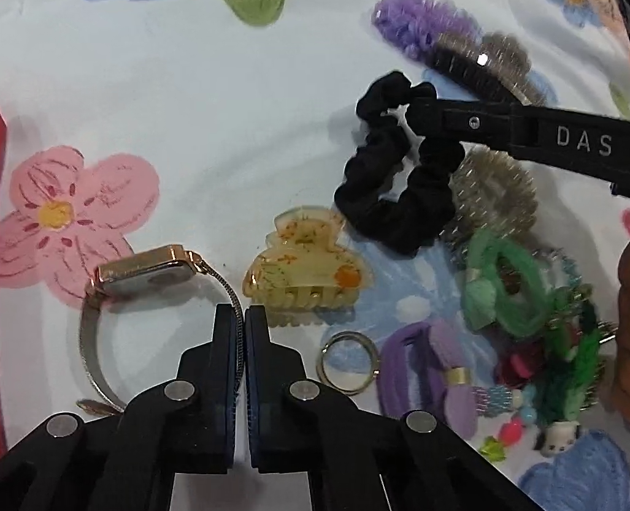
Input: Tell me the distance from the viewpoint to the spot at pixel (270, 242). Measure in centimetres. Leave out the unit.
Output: 13.1
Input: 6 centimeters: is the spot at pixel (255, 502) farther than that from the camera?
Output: yes
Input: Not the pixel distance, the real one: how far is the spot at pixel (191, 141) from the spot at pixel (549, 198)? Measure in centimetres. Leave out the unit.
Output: 21.6
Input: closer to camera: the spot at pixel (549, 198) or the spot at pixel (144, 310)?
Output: spot at pixel (144, 310)
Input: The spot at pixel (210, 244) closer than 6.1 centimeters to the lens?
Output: no
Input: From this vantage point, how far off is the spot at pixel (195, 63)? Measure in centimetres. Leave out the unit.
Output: 17.6
